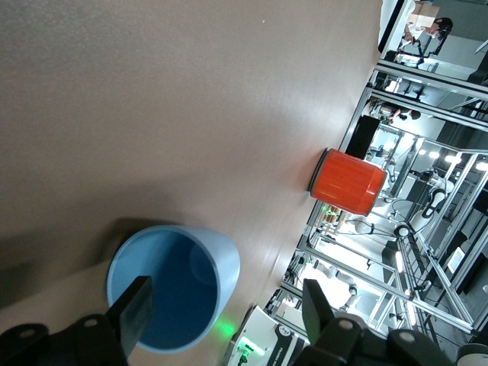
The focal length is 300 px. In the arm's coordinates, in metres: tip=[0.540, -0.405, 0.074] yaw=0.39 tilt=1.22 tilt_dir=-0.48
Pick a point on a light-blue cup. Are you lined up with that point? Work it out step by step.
Light-blue cup: pixel (192, 263)
Where the gripper would land if it went straight down: (118, 234)
Gap right in the picture ≈ 0.036 m
Gap up in the picture ≈ -0.097 m
Picture right, in the arm's axes = (cos(yaw), sin(yaw)) = (cos(0.39), sin(0.39)) = (0.925, 0.380)
Picture up, in the arm's axes = (-sin(yaw), cos(yaw)) = (-0.380, 0.925)
Move = gap right × picture right + gap up × picture up = 0.036 × (0.925, 0.380) + (-0.097) × (-0.380, 0.925) = (0.070, -0.076) m
Target = tip + move = (0.540, -0.405) + (0.070, -0.076) = (0.610, -0.481) m
Distance to move = √(0.070² + (-0.076)²) = 0.103 m
Lined up (within 0.02 m)? 0.103 ≥ 0.02, so no
